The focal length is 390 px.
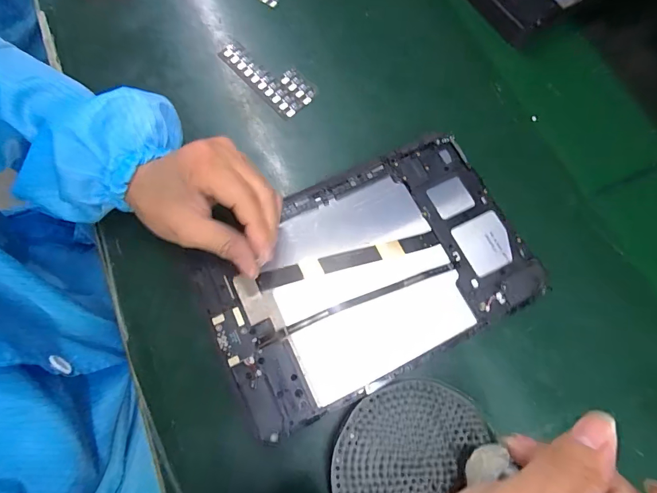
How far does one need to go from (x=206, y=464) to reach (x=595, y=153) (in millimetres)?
413

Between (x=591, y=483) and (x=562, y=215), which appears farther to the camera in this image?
(x=562, y=215)

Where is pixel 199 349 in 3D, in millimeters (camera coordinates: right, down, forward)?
(-96, 76, 296)

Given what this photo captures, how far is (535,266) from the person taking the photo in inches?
11.92

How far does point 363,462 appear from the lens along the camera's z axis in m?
0.277

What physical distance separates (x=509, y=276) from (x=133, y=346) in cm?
28.8

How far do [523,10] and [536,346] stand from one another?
310 millimetres

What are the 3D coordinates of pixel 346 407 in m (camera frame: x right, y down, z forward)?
(0.012, 0.112, 0.283)

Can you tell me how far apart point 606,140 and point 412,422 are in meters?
0.307

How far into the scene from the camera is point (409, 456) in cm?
27.9

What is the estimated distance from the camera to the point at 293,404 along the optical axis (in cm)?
27.5

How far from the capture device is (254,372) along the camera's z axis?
28.0 cm

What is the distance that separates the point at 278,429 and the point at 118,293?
0.158 m

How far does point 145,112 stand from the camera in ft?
0.913

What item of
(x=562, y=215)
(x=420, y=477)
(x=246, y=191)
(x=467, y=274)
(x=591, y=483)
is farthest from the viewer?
(x=562, y=215)

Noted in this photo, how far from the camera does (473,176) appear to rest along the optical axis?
0.327m

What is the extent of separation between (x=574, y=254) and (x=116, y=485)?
18.84 inches

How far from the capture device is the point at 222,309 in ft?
0.957

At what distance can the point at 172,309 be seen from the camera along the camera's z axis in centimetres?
29.9

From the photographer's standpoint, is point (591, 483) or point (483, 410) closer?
point (591, 483)

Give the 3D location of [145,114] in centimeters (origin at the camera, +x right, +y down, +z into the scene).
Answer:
(-13.3, -9.6, 27.8)

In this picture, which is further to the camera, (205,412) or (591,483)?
(205,412)

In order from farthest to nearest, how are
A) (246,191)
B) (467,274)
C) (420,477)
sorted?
(467,274) → (420,477) → (246,191)
